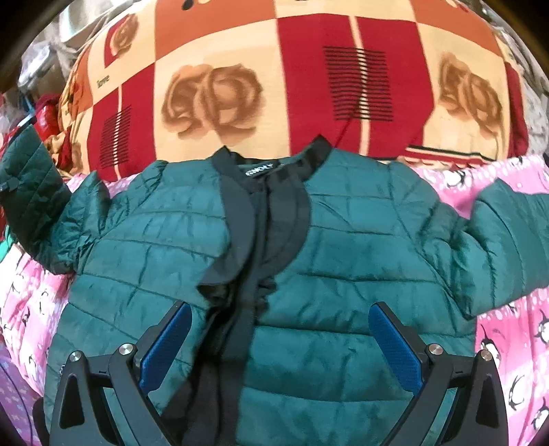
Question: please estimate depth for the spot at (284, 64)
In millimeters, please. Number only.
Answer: 251

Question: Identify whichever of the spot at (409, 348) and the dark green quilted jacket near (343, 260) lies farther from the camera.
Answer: dark green quilted jacket near (343, 260)

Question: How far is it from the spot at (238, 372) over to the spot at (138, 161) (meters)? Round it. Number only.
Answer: 0.44

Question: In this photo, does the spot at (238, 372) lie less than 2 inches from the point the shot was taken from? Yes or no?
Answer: no

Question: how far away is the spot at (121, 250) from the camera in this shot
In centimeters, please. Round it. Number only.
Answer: 20

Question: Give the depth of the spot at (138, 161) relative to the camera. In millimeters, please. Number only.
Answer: 358

